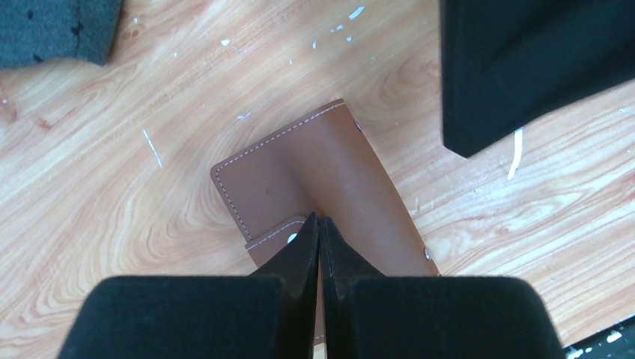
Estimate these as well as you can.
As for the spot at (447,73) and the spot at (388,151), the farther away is the spot at (388,151).
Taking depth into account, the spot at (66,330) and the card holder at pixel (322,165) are nineteen centimetres apart.
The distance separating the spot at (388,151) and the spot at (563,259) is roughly eleven centimetres.
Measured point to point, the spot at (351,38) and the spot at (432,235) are eleven centimetres apart.
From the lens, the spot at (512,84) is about nine centimetres away.
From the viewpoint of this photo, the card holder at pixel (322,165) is fifteen centimetres away.
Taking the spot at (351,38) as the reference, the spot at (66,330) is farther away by three centimetres.
